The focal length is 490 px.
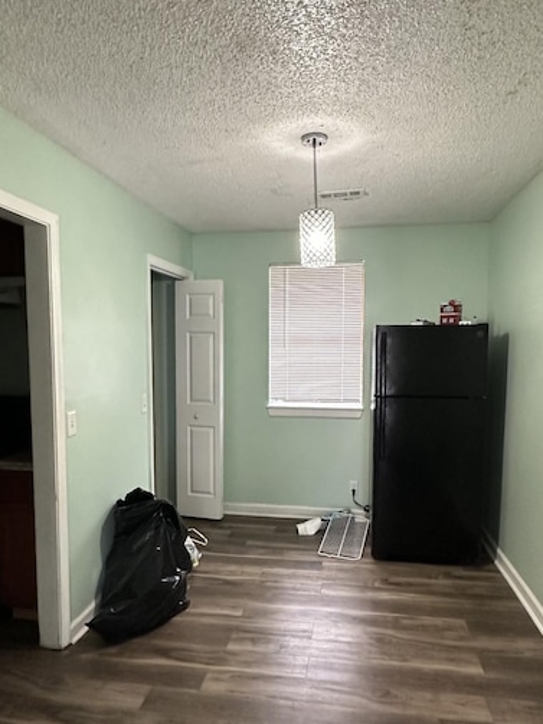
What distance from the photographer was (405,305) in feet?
13.1

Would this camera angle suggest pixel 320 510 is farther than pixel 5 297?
Yes

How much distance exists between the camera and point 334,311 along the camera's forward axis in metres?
4.07

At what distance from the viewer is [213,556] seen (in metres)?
3.36

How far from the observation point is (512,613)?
258 cm

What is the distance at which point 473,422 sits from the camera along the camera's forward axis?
10.5 feet

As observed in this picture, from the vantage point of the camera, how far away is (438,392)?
325cm

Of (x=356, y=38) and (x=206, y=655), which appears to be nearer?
(x=356, y=38)

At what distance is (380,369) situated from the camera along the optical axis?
331 centimetres

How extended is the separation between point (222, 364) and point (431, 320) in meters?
1.75

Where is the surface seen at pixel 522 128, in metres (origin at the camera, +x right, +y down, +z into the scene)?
(1.11, -1.02, 2.22)

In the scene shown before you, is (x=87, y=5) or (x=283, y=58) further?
(x=283, y=58)

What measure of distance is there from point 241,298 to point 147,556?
2301 millimetres

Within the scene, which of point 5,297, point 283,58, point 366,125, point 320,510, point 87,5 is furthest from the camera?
point 320,510

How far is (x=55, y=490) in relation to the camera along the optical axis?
2.28m

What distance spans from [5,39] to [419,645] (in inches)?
115

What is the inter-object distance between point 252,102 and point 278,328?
2292mm

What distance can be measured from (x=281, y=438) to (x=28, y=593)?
223cm

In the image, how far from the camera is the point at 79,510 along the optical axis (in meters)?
2.46

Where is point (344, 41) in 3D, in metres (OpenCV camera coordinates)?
(0.23, -1.00, 1.60)

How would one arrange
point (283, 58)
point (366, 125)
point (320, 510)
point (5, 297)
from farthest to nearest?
point (320, 510) → point (5, 297) → point (366, 125) → point (283, 58)

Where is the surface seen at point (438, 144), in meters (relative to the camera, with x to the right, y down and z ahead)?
(0.80, -1.02, 2.40)

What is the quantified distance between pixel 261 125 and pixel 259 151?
285 mm
